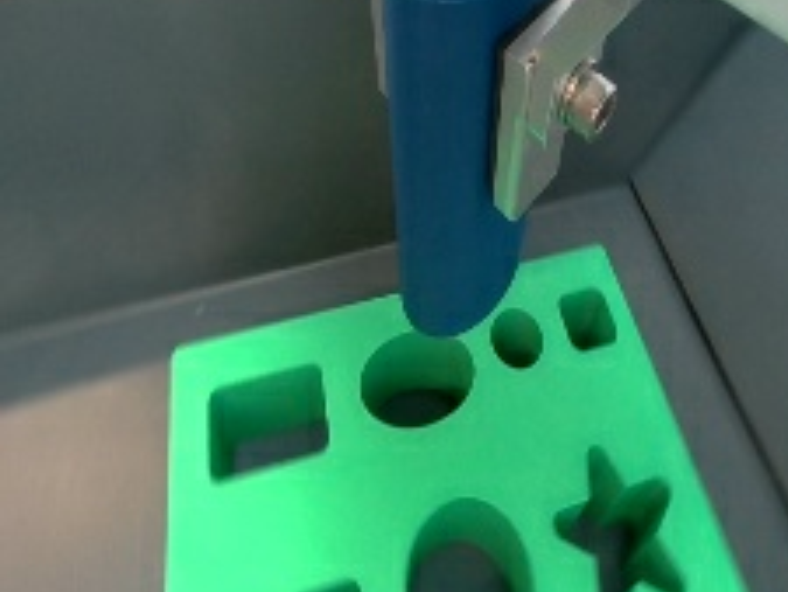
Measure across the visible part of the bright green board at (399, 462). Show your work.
Actual span ≈ 23.2 cm
Opposite edges: (173, 462), (688, 462)
Apparent span = 688 − 173 = 515 px
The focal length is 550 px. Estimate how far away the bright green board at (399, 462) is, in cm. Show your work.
Distance from the camera = focal length × actual span / apparent span = 550 × 23.2 / 515 = 24.8 cm
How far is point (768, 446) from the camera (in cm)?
30.3
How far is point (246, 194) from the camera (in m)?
0.318
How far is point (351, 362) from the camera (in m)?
0.266
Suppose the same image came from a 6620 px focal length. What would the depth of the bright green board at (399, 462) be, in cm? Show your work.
Distance from the camera = focal length × actual span / apparent span = 6620 × 23.2 / 515 = 298.2 cm
